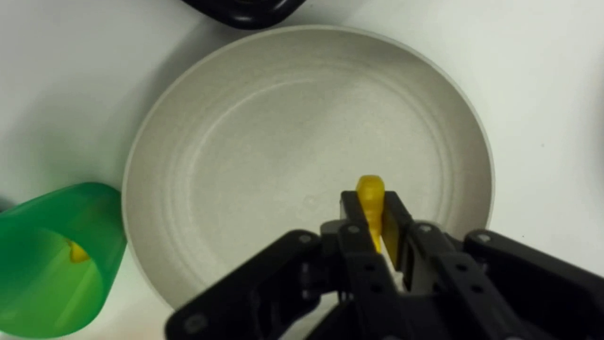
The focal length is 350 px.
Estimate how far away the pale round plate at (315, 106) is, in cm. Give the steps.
Physical span ~ 23.1 cm
Edge pixels: (123, 193), (470, 106)
Apparent span = sqrt((470 - 123)**2 + (193 - 106)**2) = 358 px
Distance from the camera = focal length * physical span / apparent span = 350 * 23.1 / 358 = 22.6 cm
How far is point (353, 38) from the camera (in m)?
0.201
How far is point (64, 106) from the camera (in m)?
0.227
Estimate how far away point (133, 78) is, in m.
0.224
